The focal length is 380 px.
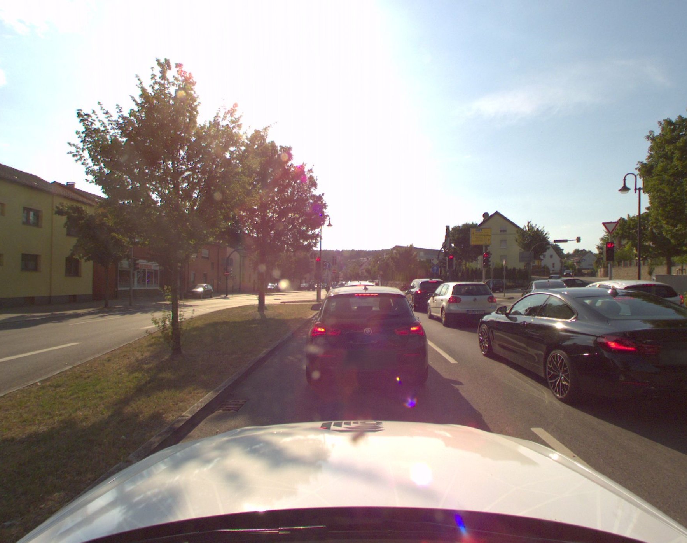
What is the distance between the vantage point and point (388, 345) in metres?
4.89

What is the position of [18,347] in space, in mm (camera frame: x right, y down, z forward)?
(-7968, 1849, 9279)

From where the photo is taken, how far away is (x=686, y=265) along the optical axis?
137ft

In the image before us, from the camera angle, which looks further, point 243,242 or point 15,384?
point 243,242

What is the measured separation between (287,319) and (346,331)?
9.44 meters

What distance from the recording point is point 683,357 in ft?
12.4

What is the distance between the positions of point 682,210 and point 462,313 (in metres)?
8.90

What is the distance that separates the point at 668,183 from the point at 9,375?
63.8 ft

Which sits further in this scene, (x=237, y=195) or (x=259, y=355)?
(x=237, y=195)

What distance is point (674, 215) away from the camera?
1314 centimetres

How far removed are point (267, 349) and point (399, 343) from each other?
366 cm

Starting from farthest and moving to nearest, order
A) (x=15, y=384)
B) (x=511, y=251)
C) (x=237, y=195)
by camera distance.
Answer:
(x=511, y=251)
(x=237, y=195)
(x=15, y=384)

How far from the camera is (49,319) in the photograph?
1678 centimetres

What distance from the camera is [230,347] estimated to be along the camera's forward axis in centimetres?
791

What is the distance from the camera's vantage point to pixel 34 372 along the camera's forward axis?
645 cm

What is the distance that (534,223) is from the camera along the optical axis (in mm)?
57961

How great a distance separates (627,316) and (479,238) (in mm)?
24669

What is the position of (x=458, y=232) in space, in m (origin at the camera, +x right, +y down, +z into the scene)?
(16.49, -5.46, 53.90)

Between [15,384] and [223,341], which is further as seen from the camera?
[223,341]

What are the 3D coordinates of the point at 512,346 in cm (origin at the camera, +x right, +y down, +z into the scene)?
(343, 152, 761)

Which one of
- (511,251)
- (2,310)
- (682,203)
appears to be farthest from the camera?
(511,251)

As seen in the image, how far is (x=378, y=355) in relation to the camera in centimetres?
501

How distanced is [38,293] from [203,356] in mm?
23054
